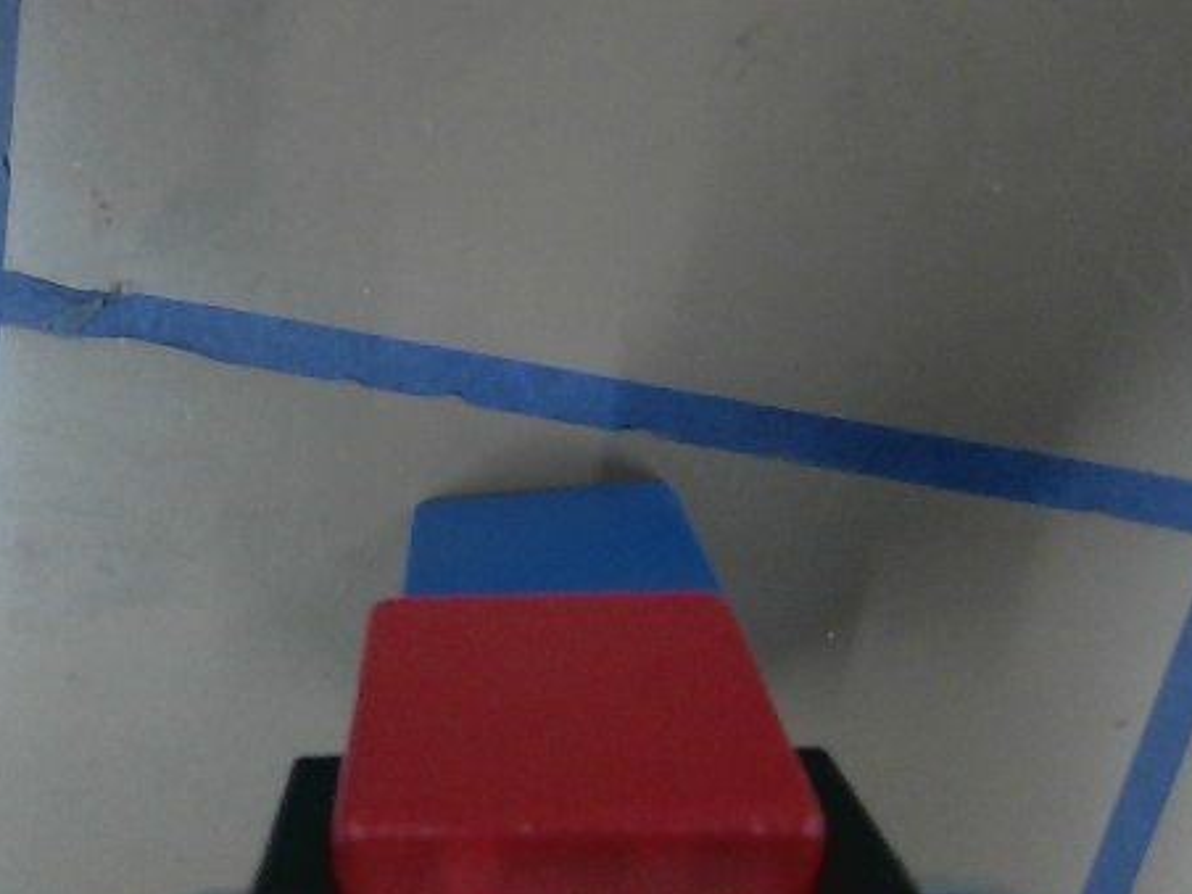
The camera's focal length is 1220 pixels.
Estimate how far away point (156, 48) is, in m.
0.204
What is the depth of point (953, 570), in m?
0.230
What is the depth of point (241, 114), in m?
0.207
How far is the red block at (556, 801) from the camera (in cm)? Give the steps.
Real span: about 4.9 cm
Edges: (338, 801), (816, 801)
Span in the image = 816 - 338 = 478 px
Distance from the camera = focal length * real span / span in the image = 1220 * 4.9 / 478 = 12.5 cm
